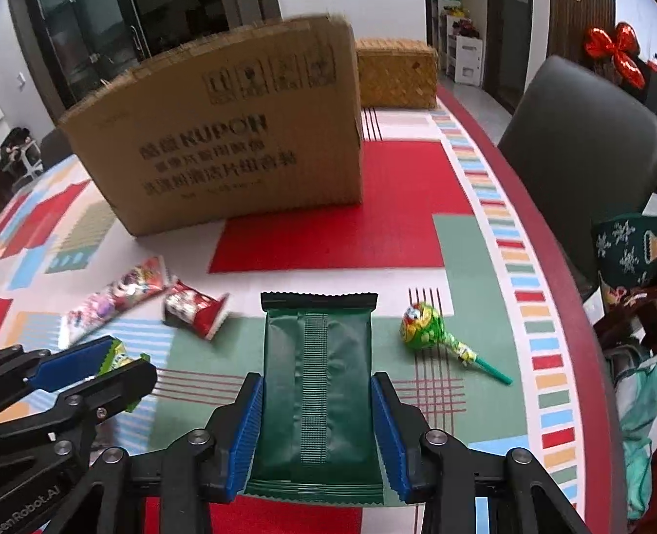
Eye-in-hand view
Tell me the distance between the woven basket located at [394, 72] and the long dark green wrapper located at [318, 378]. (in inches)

16.0 in.

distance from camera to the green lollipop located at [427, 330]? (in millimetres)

149 mm.

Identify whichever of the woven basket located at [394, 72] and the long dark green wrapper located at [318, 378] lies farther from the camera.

The woven basket.

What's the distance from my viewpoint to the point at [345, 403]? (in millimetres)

103 mm.

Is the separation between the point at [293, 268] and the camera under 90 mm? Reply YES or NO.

NO.

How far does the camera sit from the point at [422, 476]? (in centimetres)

5.7 cm.

